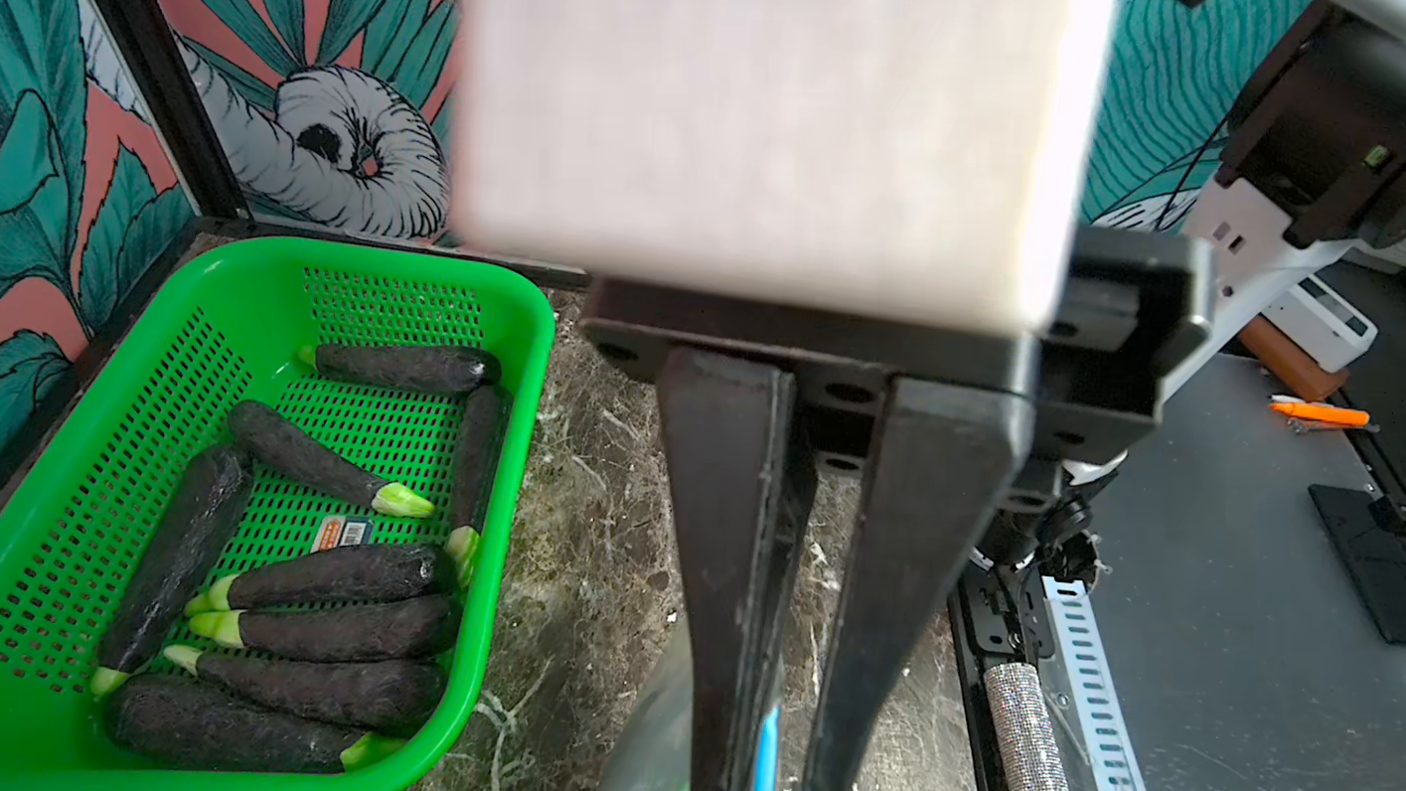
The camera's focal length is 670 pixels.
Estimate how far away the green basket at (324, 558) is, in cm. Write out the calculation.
Real size: about 27.5 cm
Edge pixels: (14, 494), (497, 594)
Size in the image = sqrt((497 - 14)^2 + (594 - 494)^2) = 493 px
Distance = focal length * real size / size in the image = 670 * 27.5 / 493 = 37.4 cm
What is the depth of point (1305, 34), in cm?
28.7
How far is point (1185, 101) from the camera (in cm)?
63.3
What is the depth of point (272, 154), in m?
0.684
